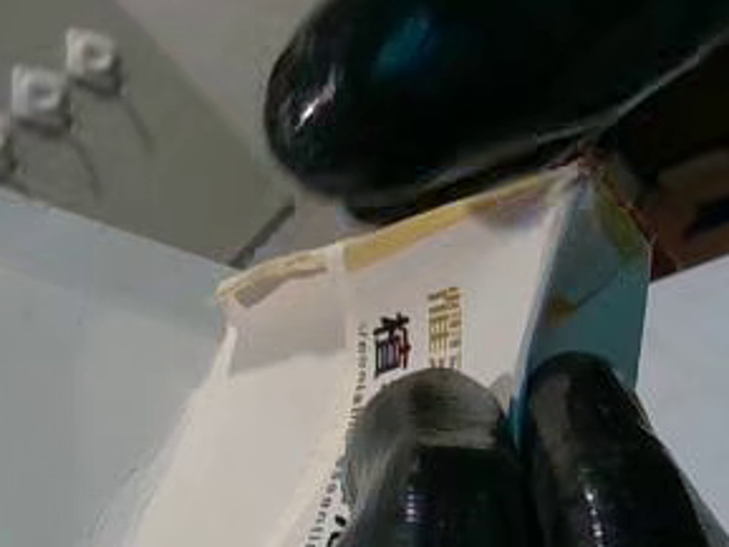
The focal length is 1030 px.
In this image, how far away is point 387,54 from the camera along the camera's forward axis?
103 millimetres

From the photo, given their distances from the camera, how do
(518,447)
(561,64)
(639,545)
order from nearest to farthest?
(639,545) → (518,447) → (561,64)

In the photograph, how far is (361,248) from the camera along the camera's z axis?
0.467ft

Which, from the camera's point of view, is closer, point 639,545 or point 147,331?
point 639,545

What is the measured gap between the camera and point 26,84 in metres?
0.856

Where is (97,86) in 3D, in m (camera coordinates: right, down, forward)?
(-0.225, -0.156, 0.882)

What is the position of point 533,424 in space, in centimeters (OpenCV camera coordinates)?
(1.4, 1.3, 8.5)

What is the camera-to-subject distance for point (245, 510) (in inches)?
5.47

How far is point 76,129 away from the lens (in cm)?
86.4

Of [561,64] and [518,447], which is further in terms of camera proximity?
[561,64]

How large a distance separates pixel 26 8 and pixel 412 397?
34.03 inches

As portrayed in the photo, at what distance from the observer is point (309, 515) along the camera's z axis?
0.128 m

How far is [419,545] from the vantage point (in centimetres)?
6.4

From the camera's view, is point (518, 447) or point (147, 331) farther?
point (147, 331)

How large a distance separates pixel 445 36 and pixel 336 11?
12mm

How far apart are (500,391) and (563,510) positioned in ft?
0.111

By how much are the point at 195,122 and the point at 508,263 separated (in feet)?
2.735

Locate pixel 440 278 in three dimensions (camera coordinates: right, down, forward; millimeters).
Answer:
(9, 1, 121)

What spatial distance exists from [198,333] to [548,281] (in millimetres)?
84

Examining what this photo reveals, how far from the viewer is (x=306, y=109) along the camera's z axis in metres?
0.112

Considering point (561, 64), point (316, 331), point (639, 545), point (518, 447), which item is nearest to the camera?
point (639, 545)

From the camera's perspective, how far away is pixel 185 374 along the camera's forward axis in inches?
6.79
